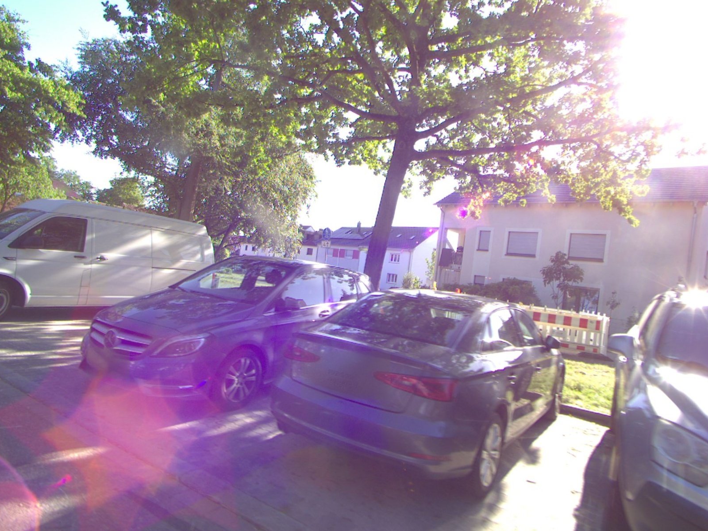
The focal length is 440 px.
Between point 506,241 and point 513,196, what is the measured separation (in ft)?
44.5

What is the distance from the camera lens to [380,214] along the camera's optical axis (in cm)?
983

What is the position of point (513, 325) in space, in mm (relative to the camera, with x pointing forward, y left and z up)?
(4048, -1500, -546)

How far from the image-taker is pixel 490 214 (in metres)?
28.1

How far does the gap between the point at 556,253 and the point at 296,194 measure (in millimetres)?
15856

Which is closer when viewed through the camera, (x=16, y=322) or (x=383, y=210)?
(x=16, y=322)

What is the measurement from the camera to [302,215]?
94.7ft

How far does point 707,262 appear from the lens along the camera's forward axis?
82.9ft

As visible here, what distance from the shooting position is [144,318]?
13.8 feet

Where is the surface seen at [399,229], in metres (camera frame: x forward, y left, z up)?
(63.23, -6.70, 5.03)

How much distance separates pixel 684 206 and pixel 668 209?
656 mm

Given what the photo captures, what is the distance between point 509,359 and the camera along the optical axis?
11.5ft

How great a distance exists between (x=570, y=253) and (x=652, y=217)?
428cm

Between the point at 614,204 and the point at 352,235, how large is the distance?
184 feet

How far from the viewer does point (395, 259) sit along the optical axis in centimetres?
5828

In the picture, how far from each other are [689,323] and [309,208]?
2574cm

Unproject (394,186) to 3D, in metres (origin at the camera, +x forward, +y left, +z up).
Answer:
(9.78, -0.91, 1.69)

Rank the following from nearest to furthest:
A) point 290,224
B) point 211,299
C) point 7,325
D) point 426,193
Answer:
1. point 211,299
2. point 7,325
3. point 426,193
4. point 290,224

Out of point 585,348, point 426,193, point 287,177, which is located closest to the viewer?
point 585,348

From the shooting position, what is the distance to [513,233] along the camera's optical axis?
27.0m

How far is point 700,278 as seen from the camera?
73.1ft

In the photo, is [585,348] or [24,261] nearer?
[24,261]

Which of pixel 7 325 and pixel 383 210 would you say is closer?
pixel 7 325
